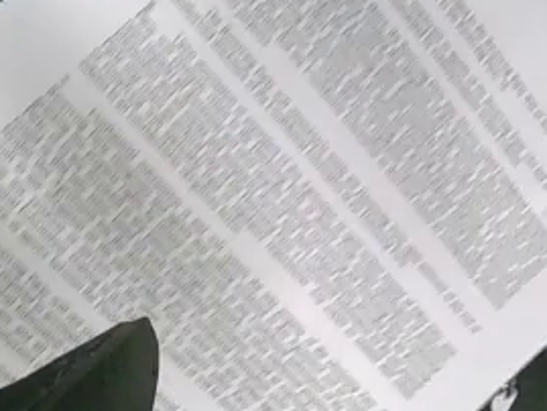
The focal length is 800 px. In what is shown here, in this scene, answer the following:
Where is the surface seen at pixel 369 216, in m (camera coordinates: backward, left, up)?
(-0.282, -0.034, -0.004)

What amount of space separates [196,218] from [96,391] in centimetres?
14.7

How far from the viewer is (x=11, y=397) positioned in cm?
10.8

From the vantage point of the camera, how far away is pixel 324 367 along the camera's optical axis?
0.918ft

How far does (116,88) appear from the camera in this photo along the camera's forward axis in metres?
0.26

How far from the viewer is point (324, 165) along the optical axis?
276 mm

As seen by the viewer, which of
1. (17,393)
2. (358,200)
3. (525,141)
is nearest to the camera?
(17,393)

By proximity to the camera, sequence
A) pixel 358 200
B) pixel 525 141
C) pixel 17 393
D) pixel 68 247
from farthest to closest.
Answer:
1. pixel 525 141
2. pixel 358 200
3. pixel 68 247
4. pixel 17 393

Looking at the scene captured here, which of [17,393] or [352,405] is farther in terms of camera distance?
[352,405]

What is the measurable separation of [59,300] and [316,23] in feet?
0.40

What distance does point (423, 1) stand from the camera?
0.28 meters

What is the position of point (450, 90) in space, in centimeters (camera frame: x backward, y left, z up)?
(-28.9, -6.5, 4.2)

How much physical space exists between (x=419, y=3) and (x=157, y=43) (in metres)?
0.10

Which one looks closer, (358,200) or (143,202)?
(143,202)

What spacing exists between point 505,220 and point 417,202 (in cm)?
3.9

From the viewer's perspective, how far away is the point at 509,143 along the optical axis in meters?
0.30

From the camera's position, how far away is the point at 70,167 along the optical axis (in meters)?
0.25

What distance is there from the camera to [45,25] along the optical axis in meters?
0.25

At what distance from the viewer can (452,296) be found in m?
0.29

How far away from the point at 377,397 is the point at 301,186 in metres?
0.08

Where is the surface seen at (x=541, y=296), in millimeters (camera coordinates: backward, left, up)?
(-307, -108, -36)

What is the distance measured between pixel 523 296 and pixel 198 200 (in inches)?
5.30

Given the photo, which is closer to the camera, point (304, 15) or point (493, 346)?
point (304, 15)
